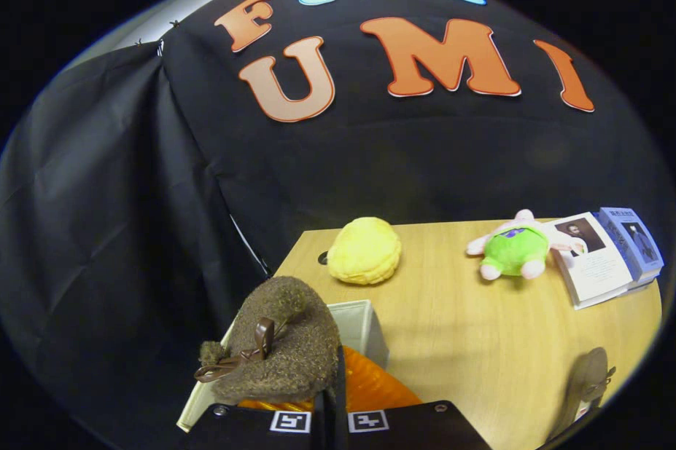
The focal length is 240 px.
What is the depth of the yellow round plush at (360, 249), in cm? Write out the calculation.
Physical size: about 13.8 cm
Endpoints: (336, 237), (396, 267)
Apparent size = sqrt((396 - 336)^2 + (267 - 237)^2) = 67 px
Depth = focal length * physical size / apparent size = 240 * 13.8 / 67 = 49.4 cm
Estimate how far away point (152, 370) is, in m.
0.533
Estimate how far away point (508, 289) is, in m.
0.360
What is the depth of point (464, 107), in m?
0.422
